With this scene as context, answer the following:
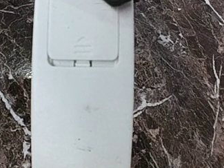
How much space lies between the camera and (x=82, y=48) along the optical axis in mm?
77

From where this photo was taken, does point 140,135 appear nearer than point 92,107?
No

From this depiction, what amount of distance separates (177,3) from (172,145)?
260 mm

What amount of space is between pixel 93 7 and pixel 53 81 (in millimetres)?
29

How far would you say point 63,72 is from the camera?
0.08 m

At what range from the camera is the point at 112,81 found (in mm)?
79

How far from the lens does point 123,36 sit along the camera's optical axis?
0.261ft

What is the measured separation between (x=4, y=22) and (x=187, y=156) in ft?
1.07

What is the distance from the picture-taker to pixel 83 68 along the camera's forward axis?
0.08 metres

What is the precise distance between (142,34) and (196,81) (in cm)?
11.1

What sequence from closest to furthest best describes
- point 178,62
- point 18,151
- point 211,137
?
point 18,151 < point 211,137 < point 178,62

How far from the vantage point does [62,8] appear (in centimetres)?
7.7

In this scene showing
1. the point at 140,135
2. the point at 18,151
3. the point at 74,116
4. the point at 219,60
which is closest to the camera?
the point at 74,116

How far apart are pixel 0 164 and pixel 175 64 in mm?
284

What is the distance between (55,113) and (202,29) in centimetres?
39.3

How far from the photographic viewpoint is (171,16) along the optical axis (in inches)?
15.65

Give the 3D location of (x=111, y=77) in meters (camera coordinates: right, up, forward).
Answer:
(0.000, 0.002, 0.079)

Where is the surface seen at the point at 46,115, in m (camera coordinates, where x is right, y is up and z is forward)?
(-0.022, -0.011, 0.076)

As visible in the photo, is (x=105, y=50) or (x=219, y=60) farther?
(x=219, y=60)

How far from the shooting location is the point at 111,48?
79 mm

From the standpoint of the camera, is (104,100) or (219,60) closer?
(104,100)

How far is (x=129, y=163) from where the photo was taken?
8.0cm

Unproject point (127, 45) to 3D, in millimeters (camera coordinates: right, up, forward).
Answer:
(5, 13, 80)
